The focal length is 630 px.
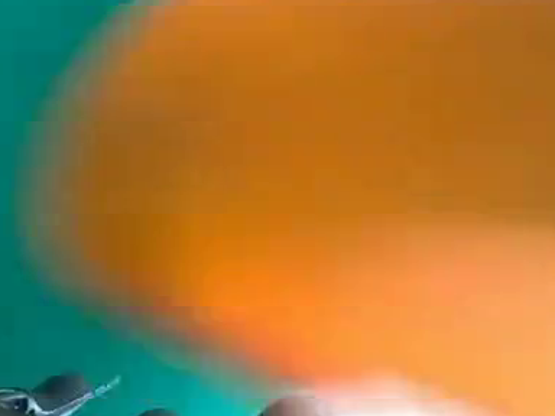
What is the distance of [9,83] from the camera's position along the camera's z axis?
17.9 cm

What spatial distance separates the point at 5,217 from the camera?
19.0 centimetres

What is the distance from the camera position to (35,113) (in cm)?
18.6

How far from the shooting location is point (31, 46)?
18.0 centimetres

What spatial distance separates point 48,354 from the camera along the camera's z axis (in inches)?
8.39

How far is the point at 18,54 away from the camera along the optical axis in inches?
7.02

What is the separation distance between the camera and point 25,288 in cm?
20.1

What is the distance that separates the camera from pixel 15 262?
0.20m

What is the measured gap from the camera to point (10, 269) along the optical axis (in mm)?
196
